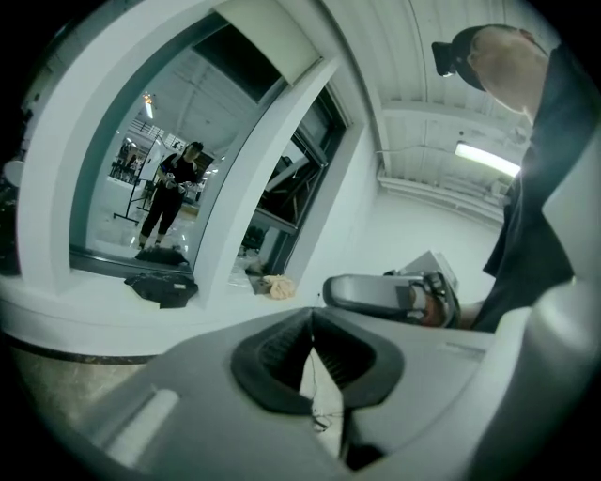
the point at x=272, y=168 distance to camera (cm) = 68
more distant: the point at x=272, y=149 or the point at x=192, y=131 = point at x=192, y=131
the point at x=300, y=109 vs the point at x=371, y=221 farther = point at x=371, y=221
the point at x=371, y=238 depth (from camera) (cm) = 241
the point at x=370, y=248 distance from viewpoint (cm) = 237
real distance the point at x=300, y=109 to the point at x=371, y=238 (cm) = 226
